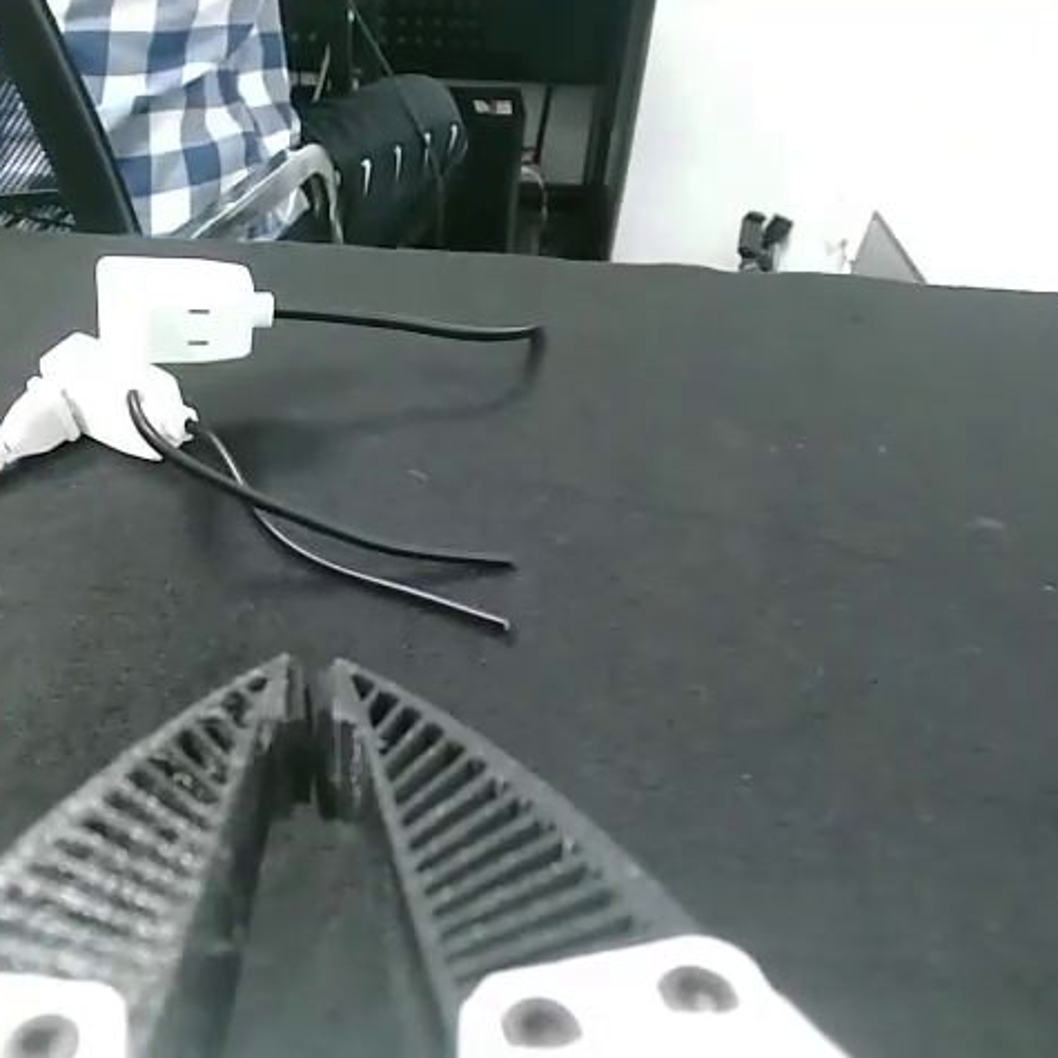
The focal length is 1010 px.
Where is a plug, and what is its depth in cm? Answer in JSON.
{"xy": [165, 310], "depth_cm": 30.5}
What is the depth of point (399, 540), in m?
0.29
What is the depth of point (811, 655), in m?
0.26
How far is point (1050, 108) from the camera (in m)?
0.85
